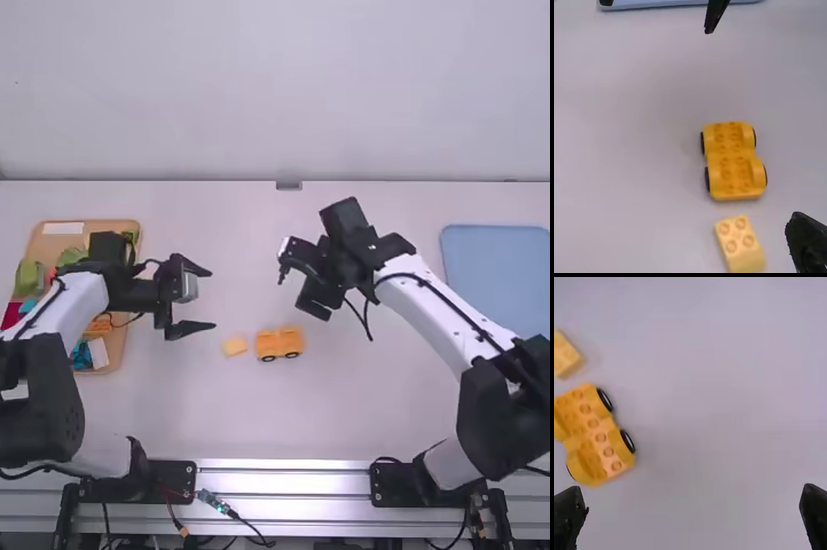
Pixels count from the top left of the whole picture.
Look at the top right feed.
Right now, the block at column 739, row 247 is 145 mm from the gripper tips.
